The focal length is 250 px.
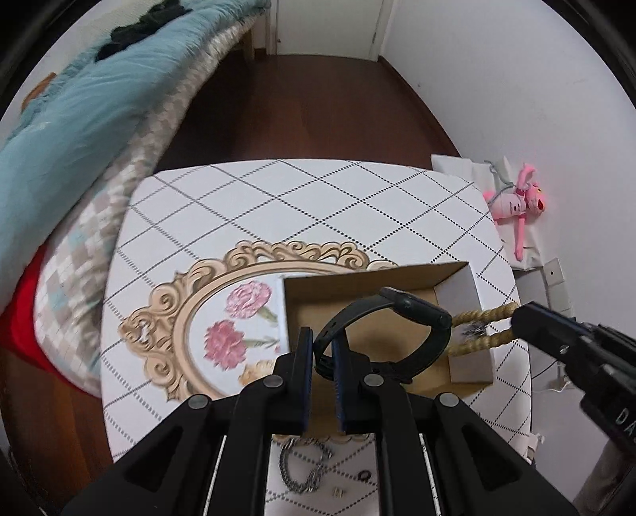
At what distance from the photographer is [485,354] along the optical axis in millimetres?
174

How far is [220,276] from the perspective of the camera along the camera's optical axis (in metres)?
0.243

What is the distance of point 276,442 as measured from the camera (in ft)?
0.614

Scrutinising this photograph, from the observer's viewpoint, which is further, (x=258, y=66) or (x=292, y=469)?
(x=258, y=66)

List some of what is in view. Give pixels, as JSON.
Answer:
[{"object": "black watch", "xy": [402, 318]}]

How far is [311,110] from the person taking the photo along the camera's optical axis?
1063 mm

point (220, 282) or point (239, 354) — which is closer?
point (239, 354)

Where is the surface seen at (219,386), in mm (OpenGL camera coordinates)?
(-97, -112, -202)

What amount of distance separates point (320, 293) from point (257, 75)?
1.705 metres

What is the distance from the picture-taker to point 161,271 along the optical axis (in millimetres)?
236

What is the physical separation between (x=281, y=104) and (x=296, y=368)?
135.0 cm

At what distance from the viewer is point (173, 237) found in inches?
9.92

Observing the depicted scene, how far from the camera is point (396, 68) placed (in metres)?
1.292

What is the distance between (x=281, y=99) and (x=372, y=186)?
3.824ft

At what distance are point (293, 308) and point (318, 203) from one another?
0.132 m

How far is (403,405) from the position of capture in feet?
0.216

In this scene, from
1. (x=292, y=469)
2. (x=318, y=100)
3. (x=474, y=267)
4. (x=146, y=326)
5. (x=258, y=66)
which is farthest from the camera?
(x=258, y=66)

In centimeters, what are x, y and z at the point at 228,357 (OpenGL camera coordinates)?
(-8.8, -8.4, -21.4)
